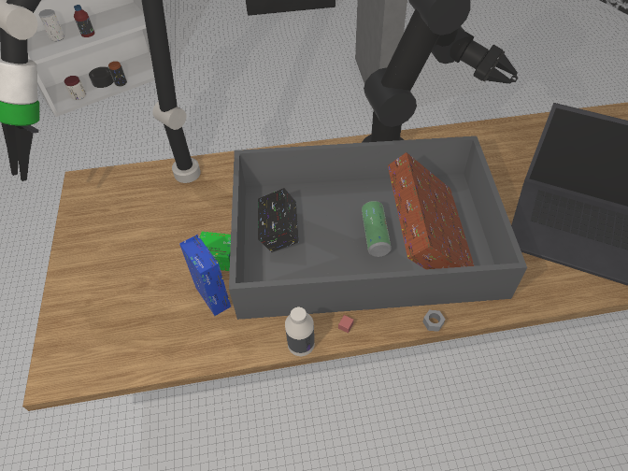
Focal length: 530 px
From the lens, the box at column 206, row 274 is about one hundred three centimetres away.
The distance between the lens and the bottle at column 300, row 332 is one hundred one centimetres.
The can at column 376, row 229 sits one hundred twenty-one centimetres from the camera.
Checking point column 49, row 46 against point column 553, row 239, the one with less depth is point column 553, row 239.
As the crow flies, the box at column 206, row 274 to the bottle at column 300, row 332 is twenty-one centimetres.
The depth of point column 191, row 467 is one hundred fifty-six centimetres.
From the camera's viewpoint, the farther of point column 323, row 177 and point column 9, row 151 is point column 323, row 177.
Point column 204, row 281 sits one hundred four centimetres from the camera.
